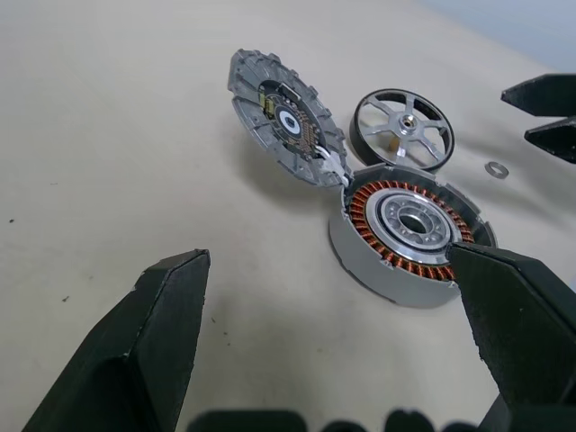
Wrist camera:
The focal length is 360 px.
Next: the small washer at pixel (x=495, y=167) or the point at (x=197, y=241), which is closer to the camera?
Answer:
the point at (x=197, y=241)
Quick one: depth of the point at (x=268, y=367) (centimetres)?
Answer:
13.6 cm
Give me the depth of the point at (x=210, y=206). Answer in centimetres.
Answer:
17.9 cm
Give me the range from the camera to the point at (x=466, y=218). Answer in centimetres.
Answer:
18.8 cm
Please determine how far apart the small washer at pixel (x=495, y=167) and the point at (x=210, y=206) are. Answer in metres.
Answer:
0.219 m
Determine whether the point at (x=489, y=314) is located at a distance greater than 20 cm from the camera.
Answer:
no
